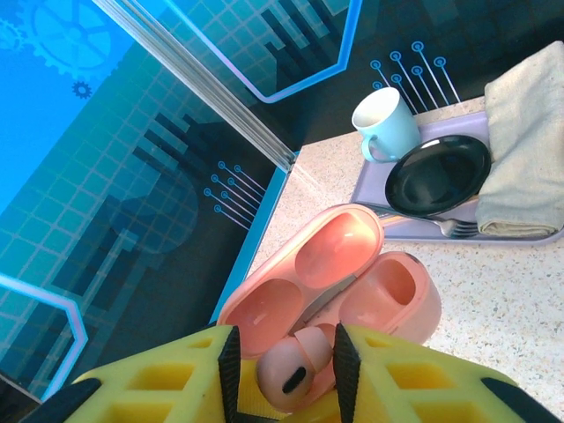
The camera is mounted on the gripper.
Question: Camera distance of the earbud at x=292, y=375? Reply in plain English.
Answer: It's 88mm away.

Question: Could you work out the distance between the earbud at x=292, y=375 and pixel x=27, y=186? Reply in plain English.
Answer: It comes to 609mm.

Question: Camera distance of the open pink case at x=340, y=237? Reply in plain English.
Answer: Looks like 103mm.

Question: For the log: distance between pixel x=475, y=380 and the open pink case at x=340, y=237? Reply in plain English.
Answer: Somewhere around 51mm.

